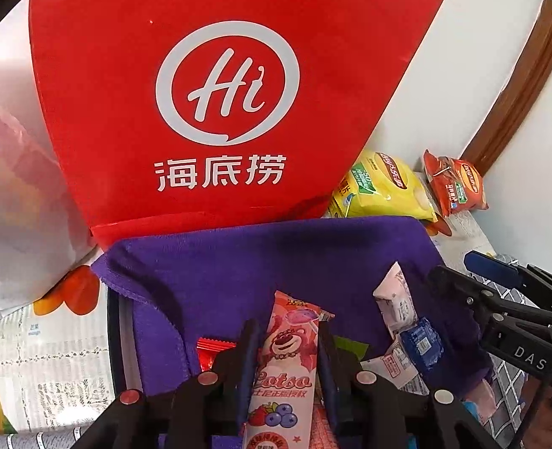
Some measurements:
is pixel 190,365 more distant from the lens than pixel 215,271 no
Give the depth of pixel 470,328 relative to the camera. approximately 20.1 centimetres
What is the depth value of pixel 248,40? approximately 11.3 centimetres
